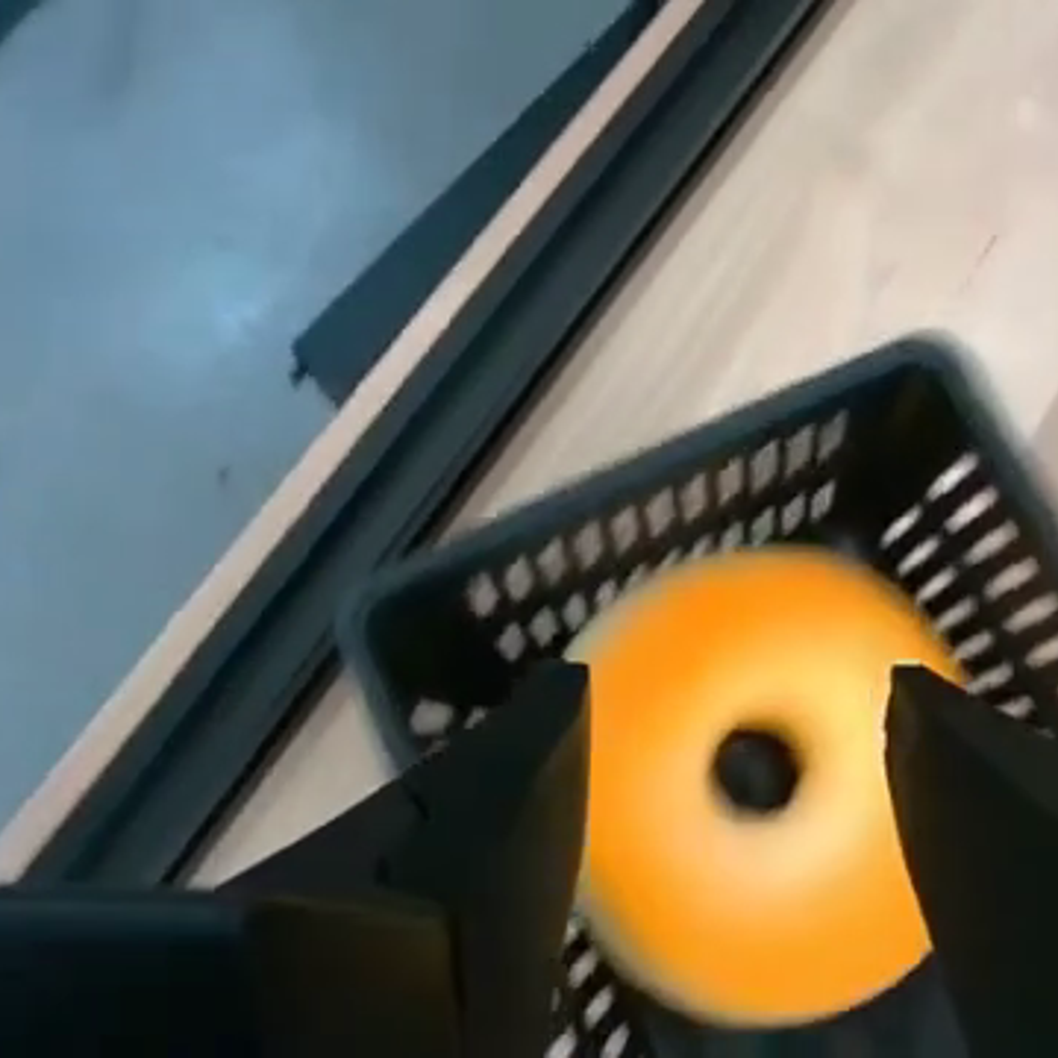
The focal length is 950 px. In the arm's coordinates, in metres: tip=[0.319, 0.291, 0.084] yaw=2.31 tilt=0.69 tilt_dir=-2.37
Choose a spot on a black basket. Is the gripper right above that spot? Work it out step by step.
Black basket: pixel (862, 465)
Where the gripper would land: (719, 750)
Gap right in the image ≈ 0.031 m
Gap up in the image ≈ 0.057 m
Image right, in the arm's axes = (cos(yaw), sin(yaw)) = (cos(2.31), sin(2.31)) = (-0.674, 0.739)
Image up, in the arm's axes = (-sin(yaw), cos(yaw)) = (-0.739, -0.674)
Move = gap right × image right + gap up × image up = 0.031 × (-0.674, 0.739) + 0.057 × (-0.739, -0.674) = (-0.063, -0.016) m
Target = tip + move = (0.319, 0.291) + (-0.063, -0.016) = (0.256, 0.275) m
Distance to move = √((-0.063)² + (-0.016)²) = 0.065 m
Lined up (within 0.02 m)? 0.065 ≥ 0.02, so no
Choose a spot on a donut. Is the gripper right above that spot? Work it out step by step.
Donut: pixel (745, 886)
Where the gripper would land: (719, 750)
Gap right in the image ≈ 0.003 m
Gap up in the image ≈ -0.020 m
Image right, in the arm's axes = (cos(yaw), sin(yaw)) = (cos(2.31), sin(2.31)) = (-0.674, 0.739)
Image up, in the arm's axes = (-sin(yaw), cos(yaw)) = (-0.739, -0.674)
Move = gap right × image right + gap up × image up = 0.003 × (-0.674, 0.739) + (-0.020) × (-0.739, -0.674) = (0.013, 0.016) m
Target = tip + move = (0.319, 0.291) + (0.013, 0.016) = (0.332, 0.307) m
Distance to move = √(0.013² + 0.016²) = 0.021 m
Lined up (within 0.02 m)? 0.021 ≥ 0.02, so no
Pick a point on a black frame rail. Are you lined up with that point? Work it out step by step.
Black frame rail: pixel (145, 821)
Where the gripper would land: (719, 750)
Gap right in the image ≈ -0.111 m
Gap up in the image ≈ -0.009 m
Image right, in the arm's axes = (cos(yaw), sin(yaw)) = (cos(2.31), sin(2.31)) = (-0.674, 0.739)
Image up, in the arm's axes = (-sin(yaw), cos(yaw)) = (-0.739, -0.674)
Move = gap right × image right + gap up × image up = -0.111 × (-0.674, 0.739) + (-0.009) × (-0.739, -0.674) = (0.081, -0.076) m
Target = tip + move = (0.319, 0.291) + (0.081, -0.076) = (0.400, 0.215) m
Distance to move = √(0.081² + (-0.076)²) = 0.111 m
Lined up (within 0.02 m)? 0.111 ≥ 0.02, so no
